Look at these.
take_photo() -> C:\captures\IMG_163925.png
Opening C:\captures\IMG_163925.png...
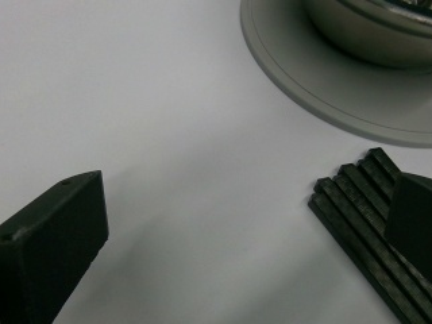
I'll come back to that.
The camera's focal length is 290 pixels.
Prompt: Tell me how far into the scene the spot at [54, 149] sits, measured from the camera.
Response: 121mm

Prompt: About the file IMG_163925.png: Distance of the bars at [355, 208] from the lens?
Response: 111mm

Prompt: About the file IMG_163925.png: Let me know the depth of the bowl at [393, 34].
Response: 114mm

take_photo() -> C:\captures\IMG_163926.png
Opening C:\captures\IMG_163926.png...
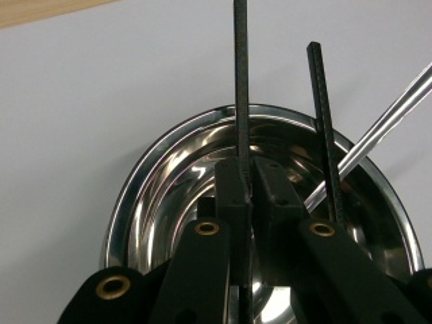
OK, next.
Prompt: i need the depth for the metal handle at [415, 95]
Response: 141mm

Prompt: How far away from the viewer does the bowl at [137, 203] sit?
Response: 112mm

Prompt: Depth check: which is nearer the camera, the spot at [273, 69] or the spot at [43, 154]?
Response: the spot at [43, 154]

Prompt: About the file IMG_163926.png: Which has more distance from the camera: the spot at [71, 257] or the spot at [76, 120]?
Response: the spot at [76, 120]

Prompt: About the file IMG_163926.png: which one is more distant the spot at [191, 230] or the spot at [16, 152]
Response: the spot at [16, 152]

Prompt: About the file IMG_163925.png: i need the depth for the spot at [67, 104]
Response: 130mm

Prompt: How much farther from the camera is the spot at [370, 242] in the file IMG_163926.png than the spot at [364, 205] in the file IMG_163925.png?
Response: 35mm

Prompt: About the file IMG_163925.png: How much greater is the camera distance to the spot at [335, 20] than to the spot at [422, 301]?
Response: 29mm

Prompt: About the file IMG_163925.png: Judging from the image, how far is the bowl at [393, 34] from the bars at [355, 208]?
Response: 70mm

